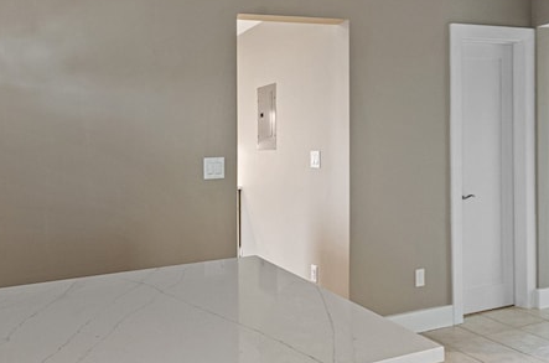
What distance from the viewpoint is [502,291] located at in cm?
430

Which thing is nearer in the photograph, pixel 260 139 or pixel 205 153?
pixel 205 153

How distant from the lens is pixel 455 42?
383 cm

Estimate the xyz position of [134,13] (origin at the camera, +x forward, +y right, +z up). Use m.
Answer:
(2.91, -0.77, 0.93)

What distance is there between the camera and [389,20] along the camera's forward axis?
142 inches

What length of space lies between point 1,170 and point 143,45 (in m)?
1.00

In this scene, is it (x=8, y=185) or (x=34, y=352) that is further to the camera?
(x=8, y=185)

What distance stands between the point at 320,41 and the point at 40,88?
1.95m

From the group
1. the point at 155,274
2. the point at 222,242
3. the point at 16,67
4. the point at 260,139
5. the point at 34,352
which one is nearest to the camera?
the point at 34,352

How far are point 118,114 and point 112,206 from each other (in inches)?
19.9

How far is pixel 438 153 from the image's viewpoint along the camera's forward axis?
384 centimetres

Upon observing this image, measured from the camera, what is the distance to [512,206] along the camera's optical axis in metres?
4.23

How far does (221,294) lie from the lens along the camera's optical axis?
141 cm

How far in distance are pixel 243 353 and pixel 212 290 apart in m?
0.44

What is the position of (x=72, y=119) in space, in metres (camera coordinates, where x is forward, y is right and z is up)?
(2.82, -1.08, 0.33)

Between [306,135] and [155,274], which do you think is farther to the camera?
[306,135]

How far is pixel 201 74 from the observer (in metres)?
3.09

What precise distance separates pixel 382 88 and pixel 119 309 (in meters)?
2.72

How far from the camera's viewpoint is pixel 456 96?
3.85m

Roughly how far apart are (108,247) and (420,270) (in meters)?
2.14

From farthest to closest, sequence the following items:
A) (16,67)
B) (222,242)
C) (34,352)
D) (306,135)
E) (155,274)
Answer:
(306,135) > (222,242) > (16,67) > (155,274) > (34,352)

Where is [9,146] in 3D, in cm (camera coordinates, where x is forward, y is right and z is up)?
(270, -137, 18)

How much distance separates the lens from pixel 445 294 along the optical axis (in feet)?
12.9
